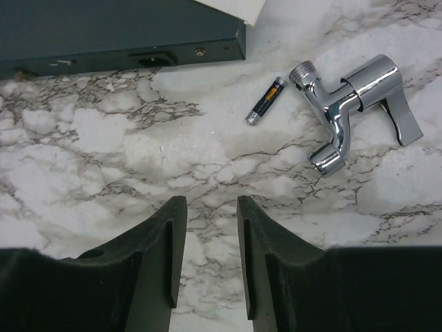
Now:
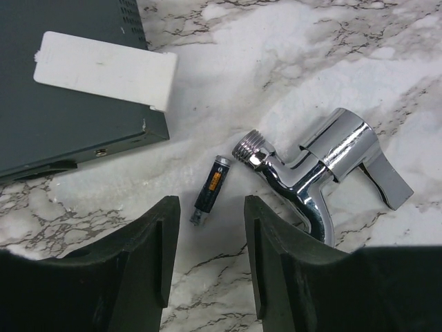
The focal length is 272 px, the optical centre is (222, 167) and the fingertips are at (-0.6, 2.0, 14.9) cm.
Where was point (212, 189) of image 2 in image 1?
[268, 99]
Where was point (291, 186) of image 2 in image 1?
[326, 105]
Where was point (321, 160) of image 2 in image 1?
[355, 90]
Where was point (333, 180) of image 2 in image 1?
[360, 109]
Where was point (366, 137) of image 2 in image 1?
[394, 78]
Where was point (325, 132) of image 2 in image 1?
[363, 70]
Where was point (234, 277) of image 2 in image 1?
[267, 169]
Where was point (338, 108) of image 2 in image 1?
[379, 54]
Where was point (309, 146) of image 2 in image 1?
[348, 78]
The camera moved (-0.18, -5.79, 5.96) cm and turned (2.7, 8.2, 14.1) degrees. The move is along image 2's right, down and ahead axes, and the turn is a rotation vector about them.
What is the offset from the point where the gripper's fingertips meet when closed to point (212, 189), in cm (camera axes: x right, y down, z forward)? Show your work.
Same point in image 1: (268, 99)
Lens distortion: small
Corrected for the turn = (268, 99) rotated by (-2.7, -8.2, -14.1) degrees = (213, 109)
Parallax in y = 109 - 189 = -80 px
Pixels from centre = 109 - 167 = -58 px
Depth = (focal length * move down - pixels from centre * move ahead) / parallax = (272 * (-5.79) - (-58) * 5.96) / (-80) = (-1574.88 - (-345.68)) / (-80) = -1229.2 / (-80) = 15.4 cm
Right of the camera = (x - centre x) * depth / focal length = (212 - 222) * 15.4 / 272 = -0.6 cm
Down from the camera = (y - centre y) * depth / focal length = (189 - 167) * 15.4 / 272 = 1.2 cm
From the fingertips = (right, down, depth) - fingertips = (-0.6, 1.2, 15.4) - (-0.6, 2.0, 14.9) = (0.0, -0.8, 0.5) cm
Between the fingers? maybe
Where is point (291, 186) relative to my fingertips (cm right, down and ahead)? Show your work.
Same point in image 1: (326, 105)
Lens distortion: small
Corrected for the turn = (326, 105) rotated by (-2.7, -8.2, -14.1) degrees = (267, 103)
Parallax in y = 103 - 186 = -83 px
Pixels from centre = 103 - 167 = -64 px
Depth = (focal length * move down - pixels from centre * move ahead) / parallax = (272 * (-5.79) - (-64) * 5.96) / (-83) = (-1574.88 - (-381.44)) / (-83) = -1193.44 / (-83) = 14.4 cm
Right of the camera = (x - centre x) * depth / focal length = (291 - 222) * 14.4 / 272 = 3.7 cm
Down from the camera = (y - centre y) * depth / focal length = (186 - 167) * 14.4 / 272 = 1.0 cm
From the fingertips = (right, down, depth) - fingertips = (3.7, 1.0, 14.4) - (-0.6, 2.0, 14.9) = (4.3, -1.0, -0.5) cm
Between the fingers? maybe
